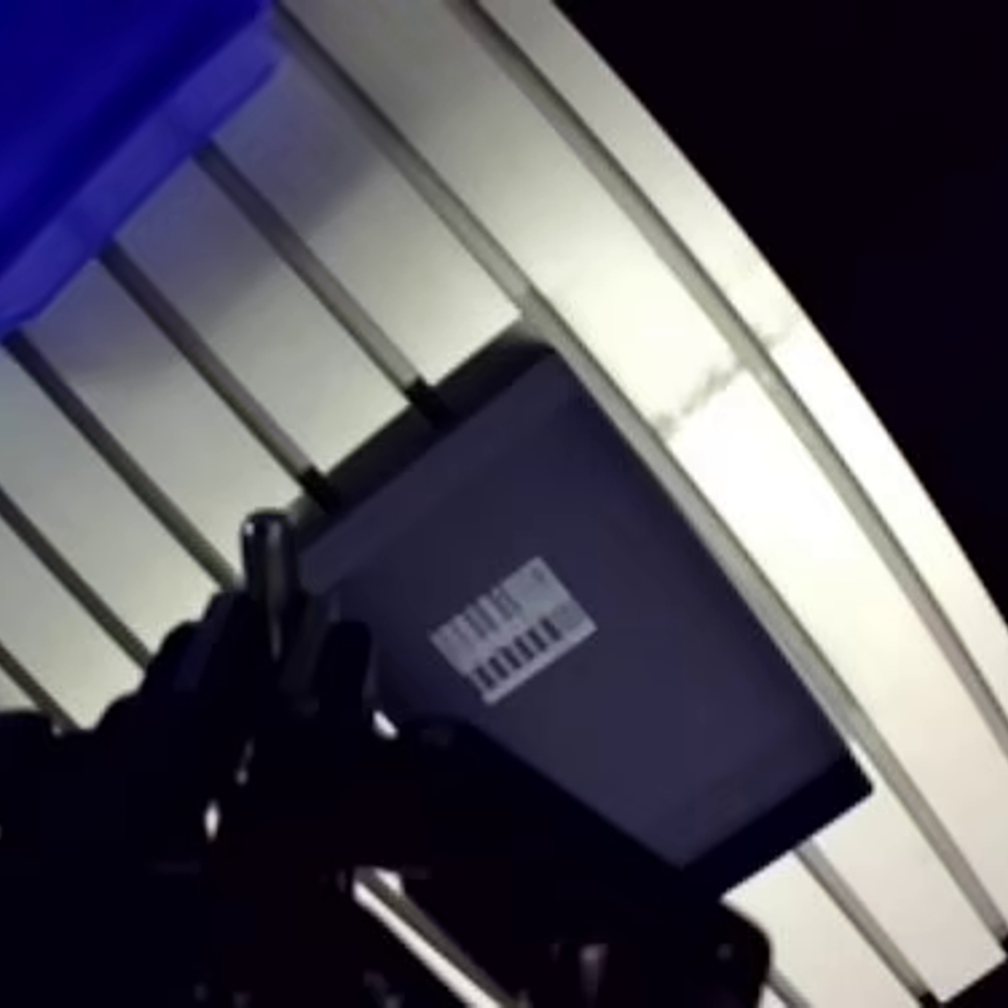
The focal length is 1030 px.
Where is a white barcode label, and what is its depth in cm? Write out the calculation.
Pixel: (508, 631)
Edges: (459, 671), (569, 590)
Size in the image = sqrt((569 - 459)**2 + (671 - 590)**2) = 137 px
Real size ~ 5.1 cm
Distance from the camera = focal length * real size / size in the image = 1030 * 5.1 / 137 = 38.3 cm
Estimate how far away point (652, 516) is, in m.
0.362
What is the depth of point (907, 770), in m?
0.398
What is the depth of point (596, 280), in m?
0.343
